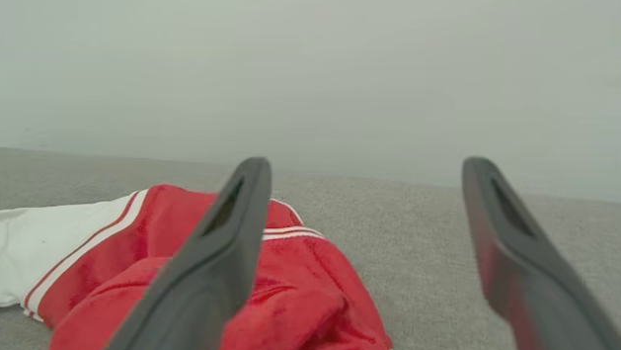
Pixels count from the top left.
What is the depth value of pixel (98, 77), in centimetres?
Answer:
75.8 centimetres
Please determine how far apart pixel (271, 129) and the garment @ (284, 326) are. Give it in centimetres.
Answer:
53.1 centimetres
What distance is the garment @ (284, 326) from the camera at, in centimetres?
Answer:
18.5 centimetres
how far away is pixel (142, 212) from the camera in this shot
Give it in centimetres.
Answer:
39.8 centimetres
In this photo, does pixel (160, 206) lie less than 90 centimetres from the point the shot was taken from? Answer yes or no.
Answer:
yes
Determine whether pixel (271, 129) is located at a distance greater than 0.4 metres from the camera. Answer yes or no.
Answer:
yes
